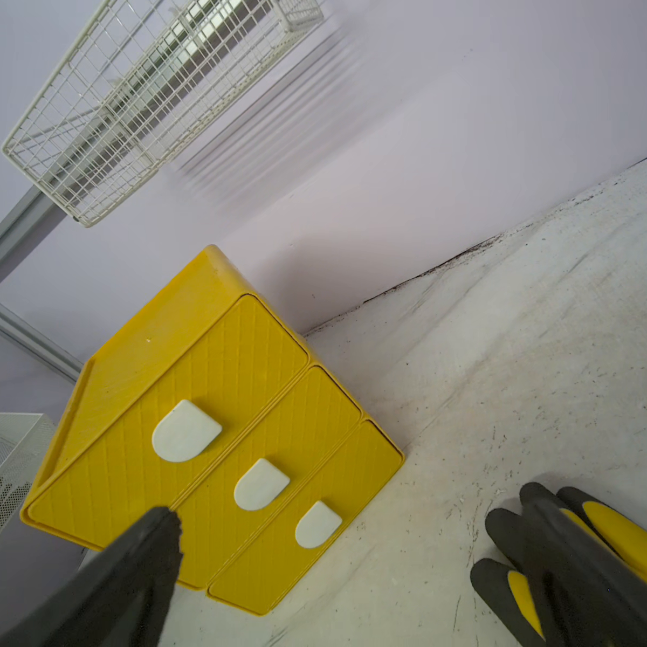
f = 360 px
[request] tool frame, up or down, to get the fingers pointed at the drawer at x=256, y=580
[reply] down
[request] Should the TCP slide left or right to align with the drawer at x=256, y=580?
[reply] left
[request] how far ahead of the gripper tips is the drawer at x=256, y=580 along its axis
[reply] about 0.120m
